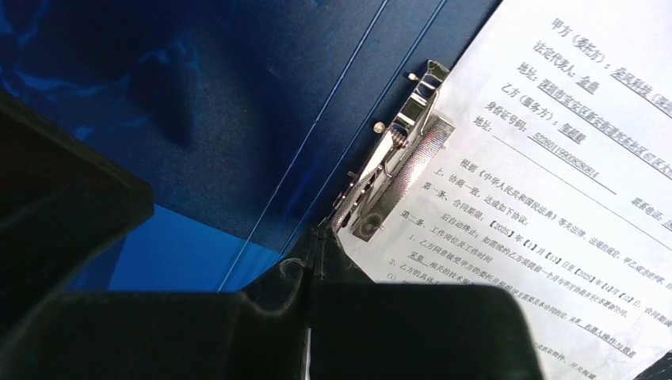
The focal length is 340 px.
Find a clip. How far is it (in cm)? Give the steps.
Position in the image: (416, 134)
Edge pixels: (347, 229), (438, 91)
Apparent size = √((438 − 347)² + (229 − 91)²) = 165 px
Real size ≈ 7.6 cm
Depth = focal length × real size / apparent size = 340 × 7.6 / 165 = 15.7 cm
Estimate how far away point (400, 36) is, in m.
0.13
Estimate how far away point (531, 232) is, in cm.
17.7
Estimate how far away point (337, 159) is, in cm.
15.4
